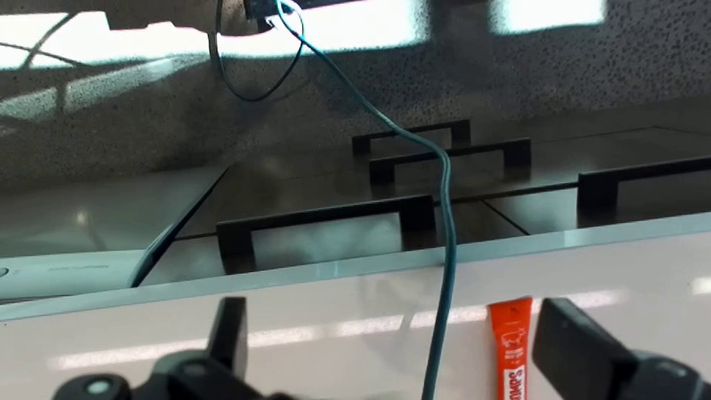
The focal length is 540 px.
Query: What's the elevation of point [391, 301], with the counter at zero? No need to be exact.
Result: 0 cm
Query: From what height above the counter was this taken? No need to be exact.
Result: 41 cm
